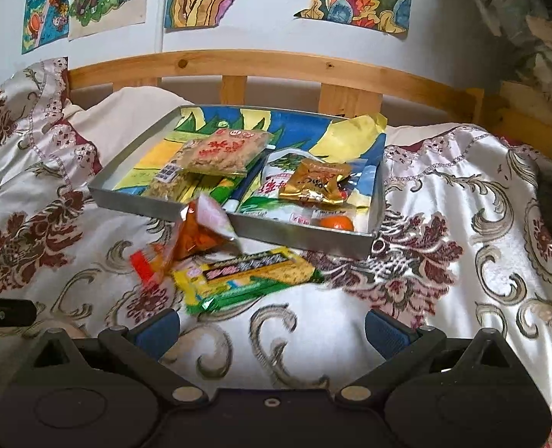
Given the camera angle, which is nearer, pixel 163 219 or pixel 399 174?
pixel 163 219

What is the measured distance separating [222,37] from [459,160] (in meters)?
0.51

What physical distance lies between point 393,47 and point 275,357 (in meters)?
0.61

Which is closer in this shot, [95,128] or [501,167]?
[501,167]

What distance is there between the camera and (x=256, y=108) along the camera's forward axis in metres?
0.46

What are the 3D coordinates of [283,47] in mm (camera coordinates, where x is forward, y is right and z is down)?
(516, 15, -367)

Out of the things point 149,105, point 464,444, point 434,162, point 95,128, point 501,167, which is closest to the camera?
point 464,444

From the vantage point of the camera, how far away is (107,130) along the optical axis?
1.435 feet

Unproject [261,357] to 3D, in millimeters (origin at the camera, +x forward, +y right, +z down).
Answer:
(146, -8, 73)

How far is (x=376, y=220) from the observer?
0.27 metres

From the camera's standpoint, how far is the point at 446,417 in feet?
0.13

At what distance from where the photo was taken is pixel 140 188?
358mm

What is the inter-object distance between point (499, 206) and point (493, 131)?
32.3 centimetres

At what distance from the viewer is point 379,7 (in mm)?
442

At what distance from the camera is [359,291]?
19.7 centimetres

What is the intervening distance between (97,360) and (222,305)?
0.405 feet

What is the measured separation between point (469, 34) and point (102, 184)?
0.77 metres

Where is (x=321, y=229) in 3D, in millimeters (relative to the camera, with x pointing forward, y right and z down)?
(252, 40, 5)

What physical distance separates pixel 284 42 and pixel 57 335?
61.1 centimetres

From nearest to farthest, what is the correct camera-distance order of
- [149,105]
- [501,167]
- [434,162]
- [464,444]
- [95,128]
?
[464,444] → [501,167] → [434,162] → [95,128] → [149,105]

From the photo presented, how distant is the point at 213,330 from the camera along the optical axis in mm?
162

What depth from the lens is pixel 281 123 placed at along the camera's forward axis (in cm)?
44.5

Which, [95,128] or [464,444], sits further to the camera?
[95,128]
